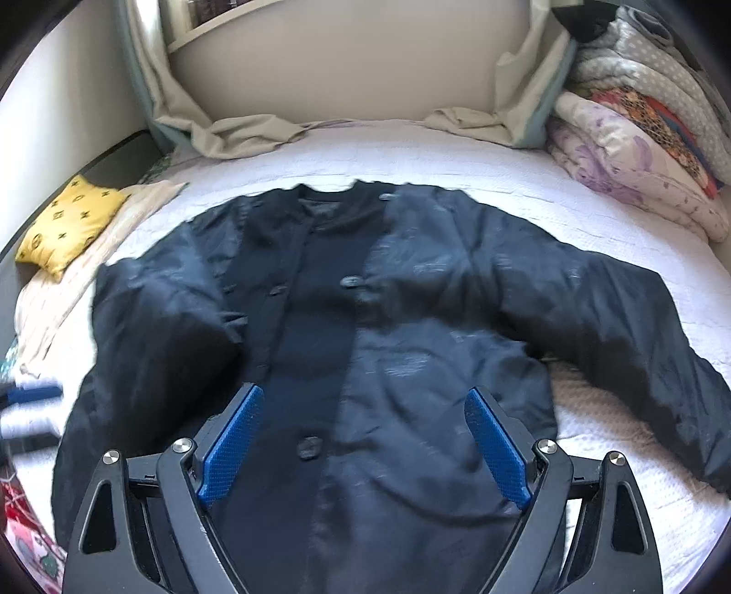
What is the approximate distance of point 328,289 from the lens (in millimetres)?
260

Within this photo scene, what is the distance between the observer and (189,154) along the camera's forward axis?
2.362ft

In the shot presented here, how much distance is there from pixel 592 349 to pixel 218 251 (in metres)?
0.404

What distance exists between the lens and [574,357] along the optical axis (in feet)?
0.545

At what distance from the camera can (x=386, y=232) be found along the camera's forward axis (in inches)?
11.74

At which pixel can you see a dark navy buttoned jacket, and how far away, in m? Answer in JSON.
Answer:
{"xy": [366, 329], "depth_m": 0.231}

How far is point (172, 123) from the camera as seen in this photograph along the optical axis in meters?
0.575

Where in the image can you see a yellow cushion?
(69, 224)

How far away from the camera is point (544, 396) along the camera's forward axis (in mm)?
156

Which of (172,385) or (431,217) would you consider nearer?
(172,385)

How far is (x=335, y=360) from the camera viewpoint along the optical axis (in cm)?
21.6

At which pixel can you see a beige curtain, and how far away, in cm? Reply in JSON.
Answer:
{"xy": [238, 133], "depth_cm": 64.9}

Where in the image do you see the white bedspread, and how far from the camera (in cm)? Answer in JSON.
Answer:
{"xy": [411, 151], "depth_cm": 51.3}

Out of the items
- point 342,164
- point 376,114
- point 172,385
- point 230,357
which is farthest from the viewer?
point 376,114

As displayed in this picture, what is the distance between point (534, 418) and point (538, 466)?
0.103 metres

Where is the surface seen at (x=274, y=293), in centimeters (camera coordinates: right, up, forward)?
(-9.2, 2.0, 27.0)

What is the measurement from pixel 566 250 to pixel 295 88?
859 mm

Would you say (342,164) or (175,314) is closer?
(175,314)

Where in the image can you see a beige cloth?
[92,274]

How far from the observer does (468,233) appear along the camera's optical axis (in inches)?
9.98

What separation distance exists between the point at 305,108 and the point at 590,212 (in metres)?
0.817

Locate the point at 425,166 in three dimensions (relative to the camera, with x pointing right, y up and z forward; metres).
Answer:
(0.107, 0.268, 0.458)
